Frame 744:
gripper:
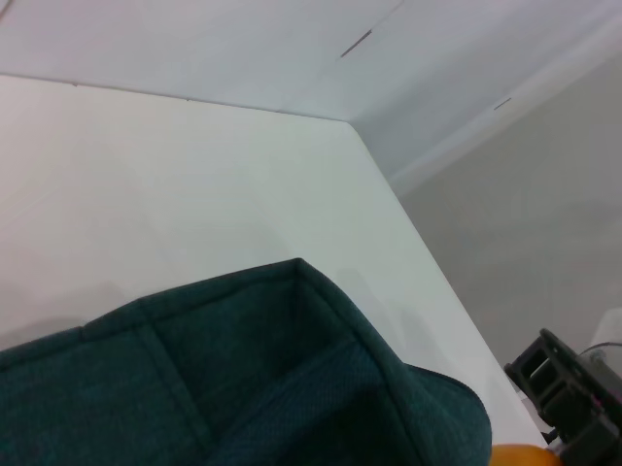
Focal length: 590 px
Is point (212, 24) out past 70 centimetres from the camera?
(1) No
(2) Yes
(1)
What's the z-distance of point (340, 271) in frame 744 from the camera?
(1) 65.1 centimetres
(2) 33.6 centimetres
(1)
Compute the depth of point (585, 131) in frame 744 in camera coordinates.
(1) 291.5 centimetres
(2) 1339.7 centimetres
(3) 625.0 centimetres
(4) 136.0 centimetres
(4)
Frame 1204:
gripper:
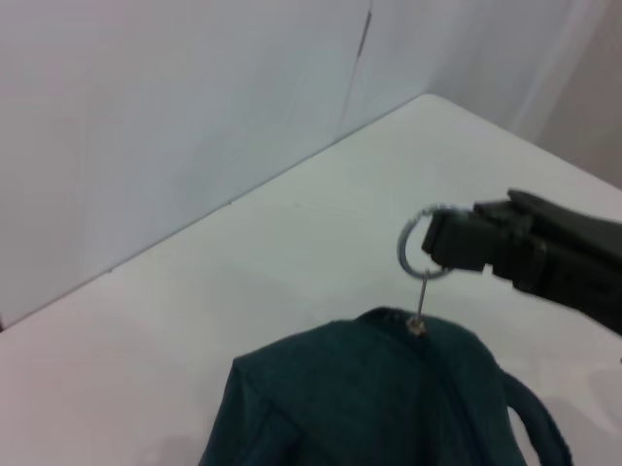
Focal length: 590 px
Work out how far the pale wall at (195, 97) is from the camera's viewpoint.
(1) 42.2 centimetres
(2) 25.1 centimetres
(1)
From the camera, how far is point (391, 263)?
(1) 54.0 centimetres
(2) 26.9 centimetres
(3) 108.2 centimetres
(1)
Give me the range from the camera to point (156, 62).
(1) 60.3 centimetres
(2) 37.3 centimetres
(2)
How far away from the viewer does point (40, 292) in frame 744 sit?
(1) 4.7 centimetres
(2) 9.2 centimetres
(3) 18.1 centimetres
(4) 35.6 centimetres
(4)
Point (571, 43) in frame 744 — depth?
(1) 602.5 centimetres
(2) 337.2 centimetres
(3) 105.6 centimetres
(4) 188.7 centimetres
(3)
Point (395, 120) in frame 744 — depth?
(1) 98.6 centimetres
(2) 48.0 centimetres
(1)
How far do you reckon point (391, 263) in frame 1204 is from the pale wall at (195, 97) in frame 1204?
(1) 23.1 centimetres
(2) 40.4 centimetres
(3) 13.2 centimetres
(1)
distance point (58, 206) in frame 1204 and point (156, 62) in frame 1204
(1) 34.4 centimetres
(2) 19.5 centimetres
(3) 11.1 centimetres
(3)
